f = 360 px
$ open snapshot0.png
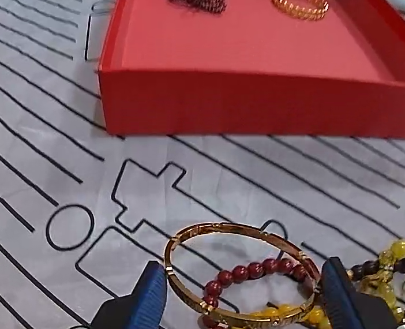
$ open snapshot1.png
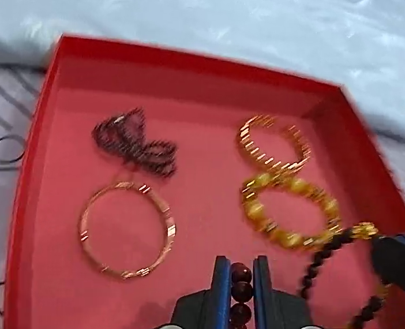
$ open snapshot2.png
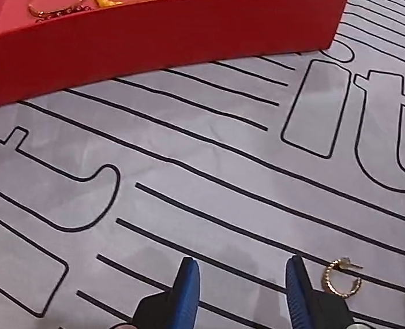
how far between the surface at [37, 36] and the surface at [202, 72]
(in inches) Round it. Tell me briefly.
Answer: That's roughly 4 inches.
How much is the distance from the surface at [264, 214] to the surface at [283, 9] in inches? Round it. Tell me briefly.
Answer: Approximately 5 inches.
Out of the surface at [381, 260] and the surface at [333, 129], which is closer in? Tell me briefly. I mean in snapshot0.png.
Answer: The surface at [381, 260], it seems.
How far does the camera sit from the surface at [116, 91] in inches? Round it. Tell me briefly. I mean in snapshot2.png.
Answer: Roughly 8 inches.
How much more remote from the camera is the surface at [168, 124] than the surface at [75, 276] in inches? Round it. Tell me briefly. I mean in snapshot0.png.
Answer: About 2 inches further away.
